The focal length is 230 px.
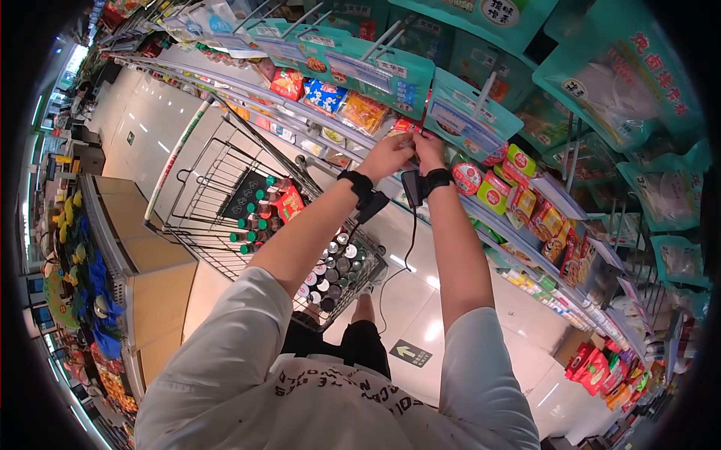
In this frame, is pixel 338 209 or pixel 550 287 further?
pixel 550 287

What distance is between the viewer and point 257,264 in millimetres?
289

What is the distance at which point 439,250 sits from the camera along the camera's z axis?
0.372 meters

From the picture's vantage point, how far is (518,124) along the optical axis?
0.708 ft

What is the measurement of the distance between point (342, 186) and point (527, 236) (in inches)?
19.99

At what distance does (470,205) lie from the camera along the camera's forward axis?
20.97 inches

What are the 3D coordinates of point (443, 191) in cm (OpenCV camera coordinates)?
(13.7, -5.9, 39.3)

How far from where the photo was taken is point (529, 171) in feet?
1.492

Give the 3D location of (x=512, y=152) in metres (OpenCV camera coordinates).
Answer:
(0.347, -0.171, 0.451)

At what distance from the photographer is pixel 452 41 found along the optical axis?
0.264 meters

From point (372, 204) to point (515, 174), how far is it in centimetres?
34.4

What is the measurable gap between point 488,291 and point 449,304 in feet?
0.213

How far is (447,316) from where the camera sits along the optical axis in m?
0.322

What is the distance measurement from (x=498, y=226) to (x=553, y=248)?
0.207 m

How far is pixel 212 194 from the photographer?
0.687 metres

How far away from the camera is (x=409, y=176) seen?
42.1cm

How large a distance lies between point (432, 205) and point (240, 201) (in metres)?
0.744

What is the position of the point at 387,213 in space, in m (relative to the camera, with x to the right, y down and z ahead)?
(0.130, -0.068, 1.430)

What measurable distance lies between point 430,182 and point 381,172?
9.8 cm
